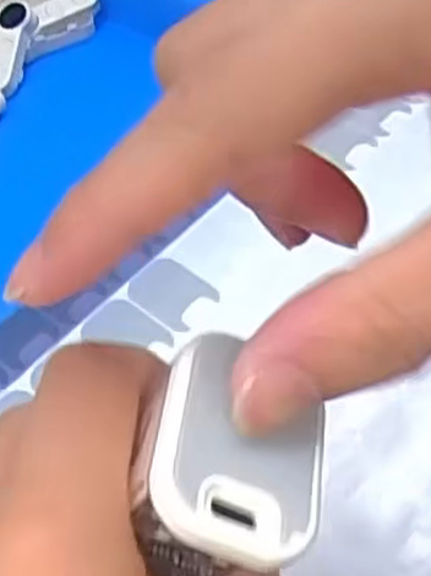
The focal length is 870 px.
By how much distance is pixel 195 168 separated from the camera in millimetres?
136

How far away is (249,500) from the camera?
146 mm

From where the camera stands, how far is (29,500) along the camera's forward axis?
0.462ft

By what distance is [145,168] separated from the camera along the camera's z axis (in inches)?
5.38

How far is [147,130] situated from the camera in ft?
0.449

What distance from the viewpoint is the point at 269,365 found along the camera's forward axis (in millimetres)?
146

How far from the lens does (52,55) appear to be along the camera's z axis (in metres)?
0.434

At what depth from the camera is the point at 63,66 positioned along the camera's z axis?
438mm

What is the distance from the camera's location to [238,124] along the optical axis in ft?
0.443

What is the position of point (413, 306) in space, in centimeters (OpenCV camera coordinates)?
(3.1, 0.3, 14.1)
